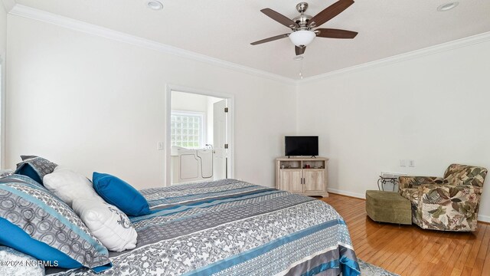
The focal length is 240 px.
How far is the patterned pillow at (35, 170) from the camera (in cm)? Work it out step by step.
Endpoints: (20, 156), (53, 170)
True span ~ 22.2 cm
Span in pixels = sqrt((53 - 20)**2 + (170 - 156)**2) = 36 px
Depth = focal length * true span / span in pixels = 240 * 22.2 / 36 = 148.0 cm
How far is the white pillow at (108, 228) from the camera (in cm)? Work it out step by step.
Endpoints: (79, 198), (133, 248)
True span ~ 36.2 cm
Span in pixels = sqrt((133 - 79)**2 + (248 - 198)**2) = 74 px
Depth = focal length * true span / span in pixels = 240 * 36.2 / 74 = 117.4 cm
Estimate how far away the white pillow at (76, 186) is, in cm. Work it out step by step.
Endpoints: (57, 165), (102, 200)
True span ~ 31.5 cm
Span in pixels = sqrt((102 - 57)**2 + (200 - 165)**2) = 57 px
Depth = focal length * true span / span in pixels = 240 * 31.5 / 57 = 132.6 cm
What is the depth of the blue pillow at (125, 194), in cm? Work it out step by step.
Endpoints: (92, 175), (150, 213)
True span ~ 45.7 cm
Span in pixels = sqrt((150 - 92)**2 + (213 - 175)**2) = 69 px
Depth = focal length * true span / span in pixels = 240 * 45.7 / 69 = 159.0 cm
